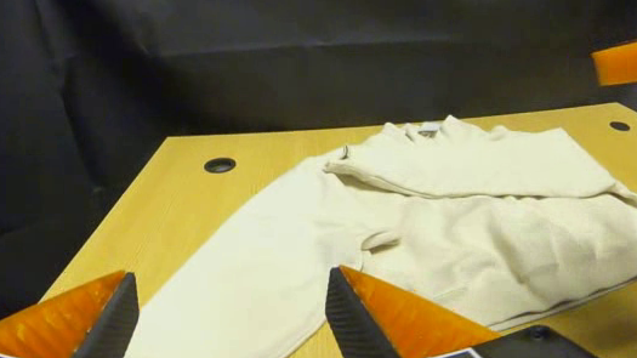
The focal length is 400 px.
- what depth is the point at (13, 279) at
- 63.9 centimetres.
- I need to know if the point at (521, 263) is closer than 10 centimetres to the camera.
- No.
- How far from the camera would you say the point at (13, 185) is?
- 61.2 centimetres.
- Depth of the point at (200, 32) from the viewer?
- 64.8 centimetres.
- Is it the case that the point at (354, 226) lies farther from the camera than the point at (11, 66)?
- No.
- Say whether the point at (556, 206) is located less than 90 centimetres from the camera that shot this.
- Yes.
